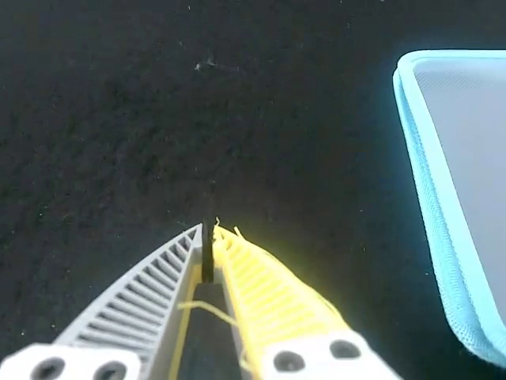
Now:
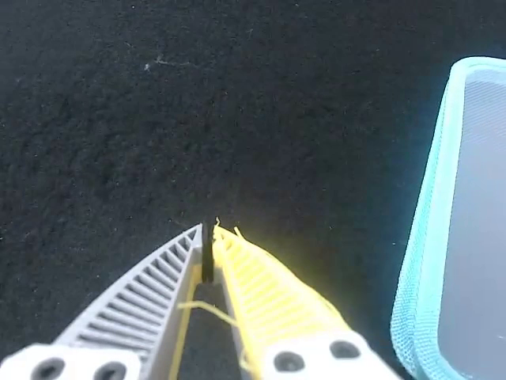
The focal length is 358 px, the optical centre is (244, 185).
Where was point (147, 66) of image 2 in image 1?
[198, 66]
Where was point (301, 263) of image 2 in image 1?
[332, 281]
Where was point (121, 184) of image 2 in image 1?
[162, 178]
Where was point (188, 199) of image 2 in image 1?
[226, 202]
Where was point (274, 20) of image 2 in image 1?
[326, 36]
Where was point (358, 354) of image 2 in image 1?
on the gripper
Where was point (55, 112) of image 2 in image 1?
[105, 100]
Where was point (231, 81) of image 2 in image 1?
[278, 92]
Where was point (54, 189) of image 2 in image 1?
[96, 174]
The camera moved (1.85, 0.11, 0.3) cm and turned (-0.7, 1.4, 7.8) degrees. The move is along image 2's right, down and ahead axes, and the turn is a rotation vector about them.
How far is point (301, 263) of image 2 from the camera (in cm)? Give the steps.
Match in image 1: (332, 281)
Lens distortion: small
Corrected for the turn = (332, 281) rotated by (0.7, -1.4, -7.8) degrees = (334, 264)
Parallax in x = 334 − 301 = 33 px
Pixels from centre = 334 − 244 = 90 px
Depth = (focal length × move right − pixels from centre × move ahead) / parallax = (358 × 1.85 − 90 × 0.3) / 33 = (662.3 − 27) / 33 = 635.3 / 33 = 19.3 cm
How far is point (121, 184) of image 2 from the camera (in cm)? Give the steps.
Match in image 1: (162, 178)
Lens distortion: small
Corrected for the turn = (162, 178) rotated by (0.7, -1.4, -7.8) degrees = (152, 185)
Parallax in x = 152 − 121 = 31 px
Pixels from centre = 152 − 244 = -92 px
Depth = (focal length × move right − pixels from centre × move ahead) / parallax = (358 × 1.85 − (-92) × 0.3) / 31 = (662.3 − (-27.6)) / 31 = 689.9 / 31 = 22.3 cm
